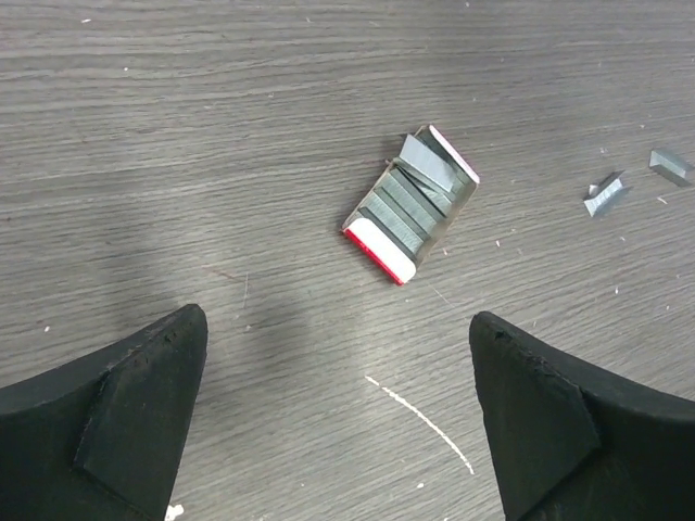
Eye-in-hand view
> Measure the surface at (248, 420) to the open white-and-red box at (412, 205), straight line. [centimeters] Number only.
12.0
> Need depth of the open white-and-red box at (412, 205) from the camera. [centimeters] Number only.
22.2
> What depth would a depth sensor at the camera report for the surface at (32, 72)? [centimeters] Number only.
16.9
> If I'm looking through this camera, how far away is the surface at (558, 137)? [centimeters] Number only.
27.5
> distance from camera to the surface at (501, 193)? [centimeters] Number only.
25.4
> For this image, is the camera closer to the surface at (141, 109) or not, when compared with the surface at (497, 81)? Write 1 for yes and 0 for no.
1
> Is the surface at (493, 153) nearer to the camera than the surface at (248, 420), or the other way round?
surface at (248, 420)
